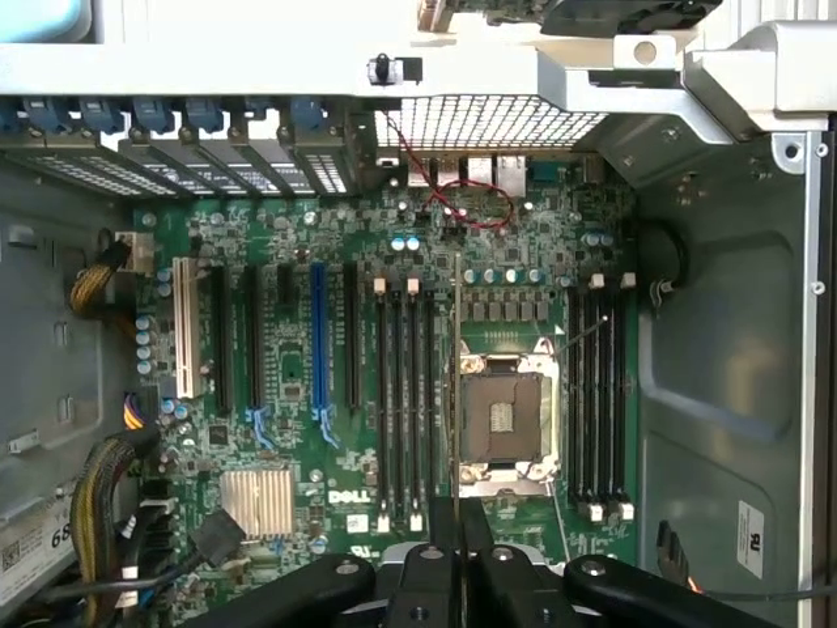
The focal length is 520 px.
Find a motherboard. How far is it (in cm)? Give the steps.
Location: (353, 360)
Edge pixels: (156, 414), (636, 364)
Span in the image = √((636 − 156)² + (414 − 364)²) = 483 px
Physical span ≈ 31.3 cm
Depth = focal length × physical span / span in the image = 520 × 31.3 / 483 = 33.7 cm
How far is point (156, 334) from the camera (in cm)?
32.4
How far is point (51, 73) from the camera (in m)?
0.171
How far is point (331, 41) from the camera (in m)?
0.342
